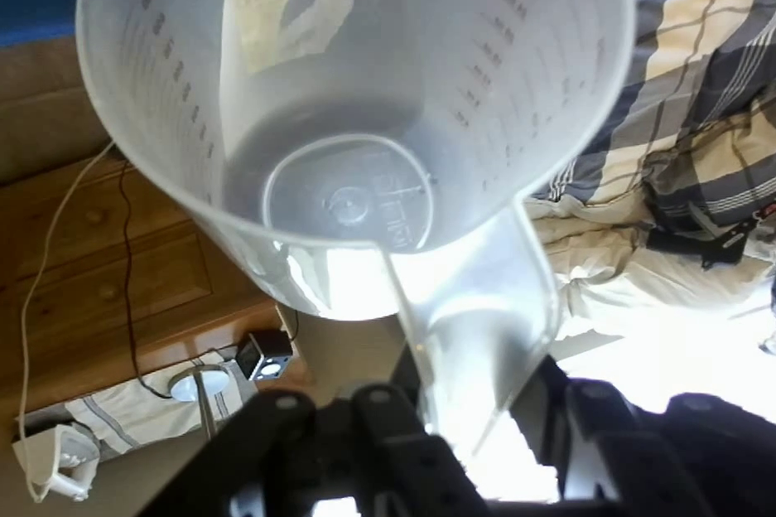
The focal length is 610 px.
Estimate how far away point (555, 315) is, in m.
0.139
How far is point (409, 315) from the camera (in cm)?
14.3
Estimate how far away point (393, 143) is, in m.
0.249
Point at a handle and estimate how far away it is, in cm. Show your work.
Pixel: (474, 285)
Edges: (411, 349), (557, 314)
Apparent span = sqrt((557 - 411)^2 + (349 - 314)^2) = 150 px
True span ≈ 3.4 cm
Distance from the camera = focal length * true span / apparent span = 610 * 3.4 / 150 = 13.8 cm
